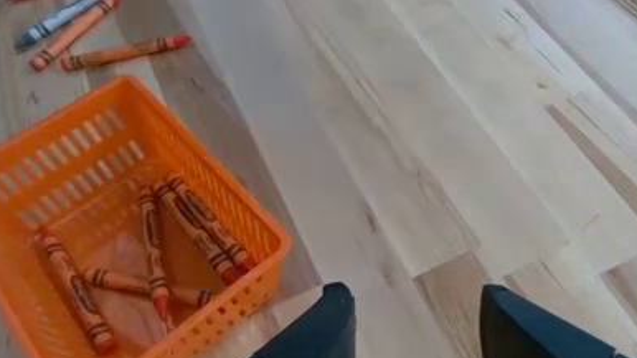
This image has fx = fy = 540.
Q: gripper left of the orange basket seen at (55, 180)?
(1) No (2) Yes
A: 1
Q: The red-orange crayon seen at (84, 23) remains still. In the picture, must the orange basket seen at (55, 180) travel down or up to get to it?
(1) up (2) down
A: 1
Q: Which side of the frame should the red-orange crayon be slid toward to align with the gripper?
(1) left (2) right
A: 2
